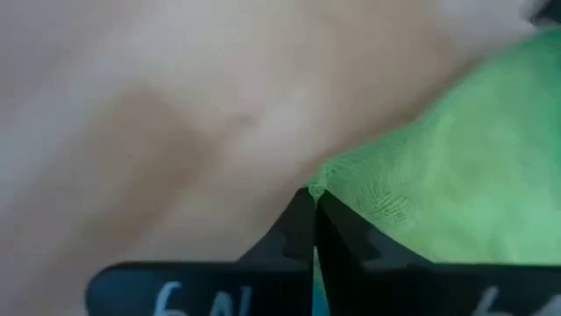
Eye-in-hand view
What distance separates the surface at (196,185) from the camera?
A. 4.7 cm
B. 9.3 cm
B
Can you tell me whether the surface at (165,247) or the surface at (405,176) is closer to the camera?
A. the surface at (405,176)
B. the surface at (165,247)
B
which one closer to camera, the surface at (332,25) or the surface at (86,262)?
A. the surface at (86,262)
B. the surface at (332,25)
A
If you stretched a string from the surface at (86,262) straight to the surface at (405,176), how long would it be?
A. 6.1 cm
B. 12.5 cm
B
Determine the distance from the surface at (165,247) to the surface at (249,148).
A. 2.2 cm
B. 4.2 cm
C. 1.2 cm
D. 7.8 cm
B
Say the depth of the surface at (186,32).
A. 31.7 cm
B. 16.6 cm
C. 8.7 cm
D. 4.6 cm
C
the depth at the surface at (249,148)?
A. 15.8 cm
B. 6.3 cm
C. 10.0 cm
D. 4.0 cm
C
